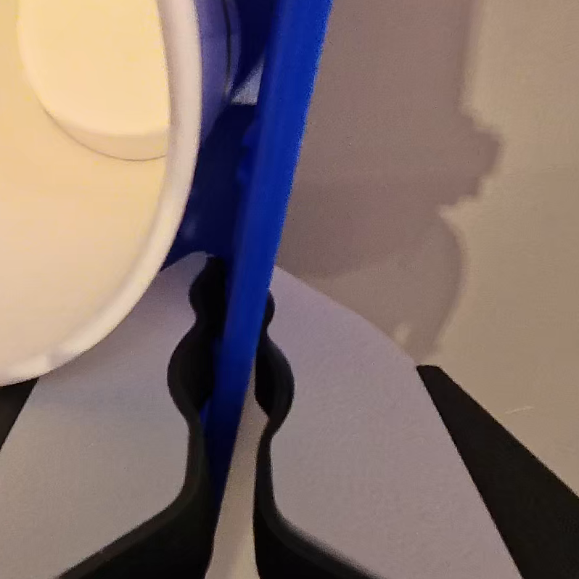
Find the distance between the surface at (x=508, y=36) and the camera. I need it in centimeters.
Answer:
Close to 16.0 cm.
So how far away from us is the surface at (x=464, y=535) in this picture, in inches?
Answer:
Close to 2.7 in.
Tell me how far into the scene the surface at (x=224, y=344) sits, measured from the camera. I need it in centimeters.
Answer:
About 9.8 cm.
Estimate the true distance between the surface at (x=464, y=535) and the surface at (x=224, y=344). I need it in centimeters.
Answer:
approx 4.7 cm
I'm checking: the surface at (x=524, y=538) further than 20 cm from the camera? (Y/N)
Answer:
N
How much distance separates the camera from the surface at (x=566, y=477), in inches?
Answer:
Its depth is about 8.6 in.
